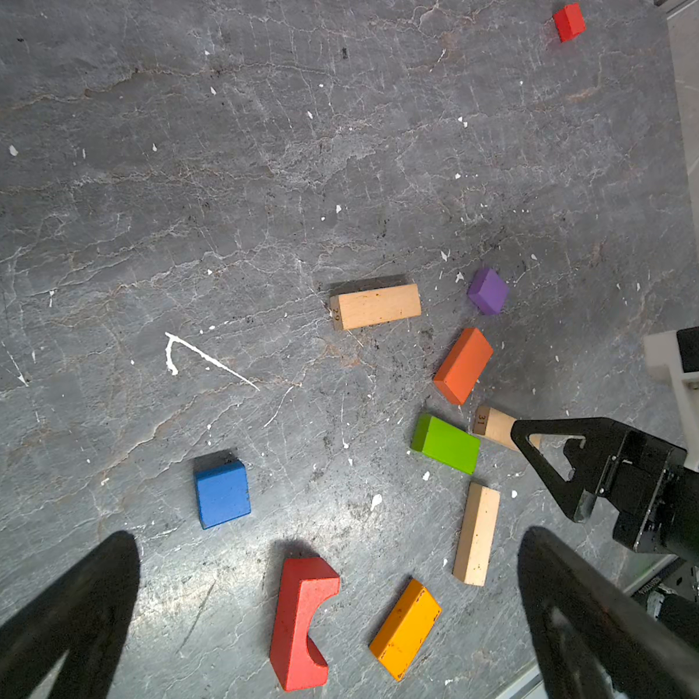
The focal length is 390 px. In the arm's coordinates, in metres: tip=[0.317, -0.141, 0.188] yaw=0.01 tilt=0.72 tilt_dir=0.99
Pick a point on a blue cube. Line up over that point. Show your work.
Blue cube: at (223, 484)
Spot straight below the gripper: (204, 447)
Offset right in the image ≈ 0.010 m
Offset up in the image ≈ -0.020 m
Image right, in the arm's axes = (cos(yaw), sin(yaw)) = (cos(0.01), sin(0.01)) = (1.000, 0.010)
Image up, in the arm's axes = (-sin(yaw), cos(yaw)) = (-0.010, 1.000)
Move = offset right · image right + offset up · image up = 0.010 · (1.000, 0.010) + (-0.020) · (-0.010, 1.000) = (0.010, -0.020) m
Target = tip + move = (0.317, -0.141) + (0.010, -0.020) = (0.327, -0.161) m
Length of the move = √(0.010² + (-0.020)²) = 0.022 m
Lined up already (within 0.02 m)? 0.022 ≥ 0.02, so no
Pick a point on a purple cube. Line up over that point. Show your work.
Purple cube: at (487, 292)
Spot straight below the gripper: (204, 447)
Offset right in the image ≈ 0.244 m
Offset up in the image ≈ 0.113 m
Image right, in the arm's axes = (cos(yaw), sin(yaw)) = (cos(0.01), sin(0.01)) = (1.000, 0.010)
Image up, in the arm's axes = (-sin(yaw), cos(yaw)) = (-0.010, 1.000)
Move = offset right · image right + offset up · image up = 0.244 · (1.000, 0.010) + 0.113 · (-0.010, 1.000) = (0.243, 0.115) m
Target = tip + move = (0.317, -0.141) + (0.243, 0.115) = (0.560, -0.026) m
Length of the move = √(0.243² + 0.115²) = 0.269 m
Lined up already (within 0.02 m)? 0.269 ≥ 0.02, so no
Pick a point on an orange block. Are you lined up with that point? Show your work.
Orange block: at (456, 377)
Spot straight below the gripper: (204, 447)
Offset right in the image ≈ 0.205 m
Offset up in the image ≈ 0.041 m
Image right, in the arm's axes = (cos(yaw), sin(yaw)) = (cos(0.01), sin(0.01)) = (1.000, 0.010)
Image up, in the arm's axes = (-sin(yaw), cos(yaw)) = (-0.010, 1.000)
Move = offset right · image right + offset up · image up = 0.205 · (1.000, 0.010) + 0.041 · (-0.010, 1.000) = (0.205, 0.043) m
Target = tip + move = (0.317, -0.141) + (0.205, 0.043) = (0.522, -0.098) m
Length of the move = √(0.205² + 0.043²) = 0.209 m
Lined up (within 0.02 m)? 0.209 ≥ 0.02, so no
